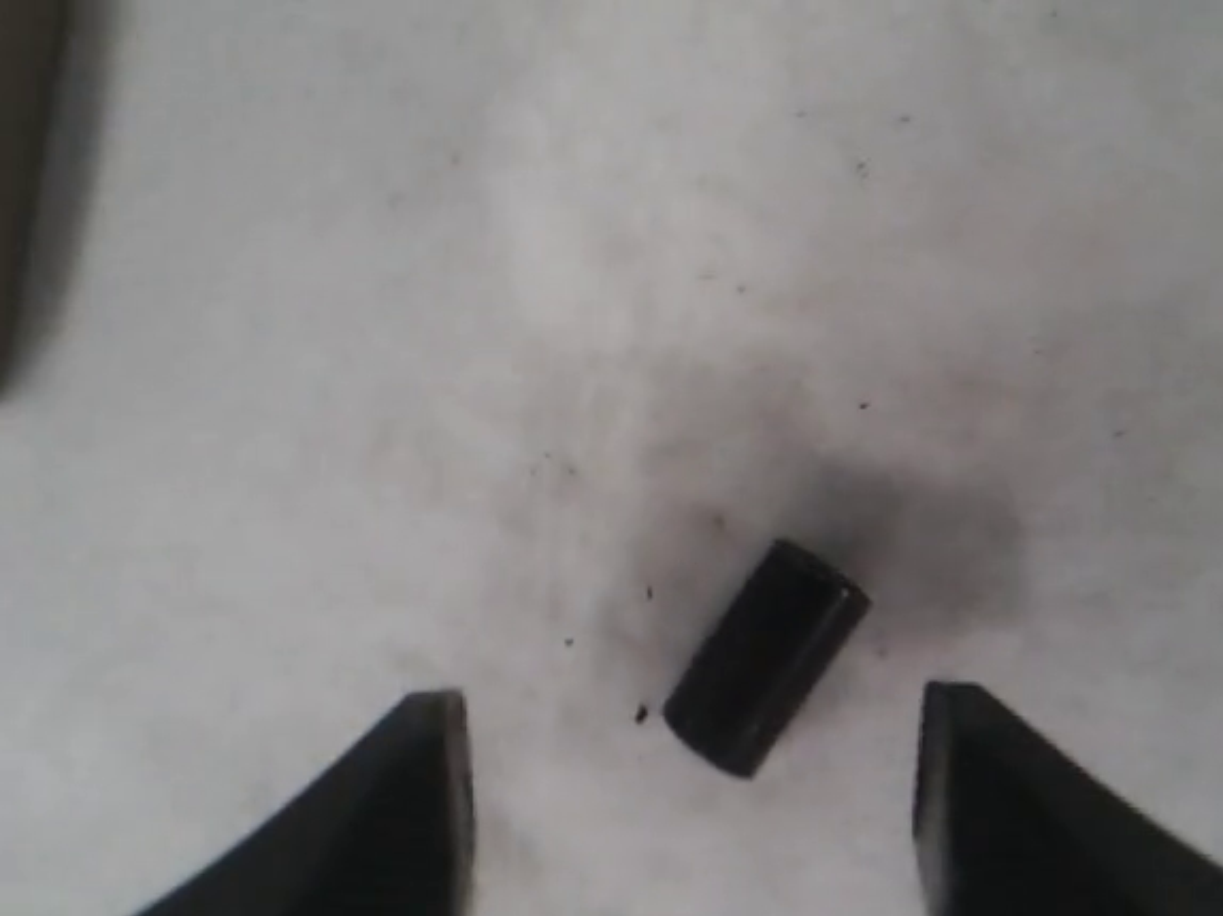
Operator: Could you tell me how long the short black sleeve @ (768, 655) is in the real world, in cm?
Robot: Approximately 3.4 cm
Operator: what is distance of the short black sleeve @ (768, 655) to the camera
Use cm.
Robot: Approximately 15.2 cm
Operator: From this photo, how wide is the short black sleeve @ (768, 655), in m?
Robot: Approximately 0.017 m
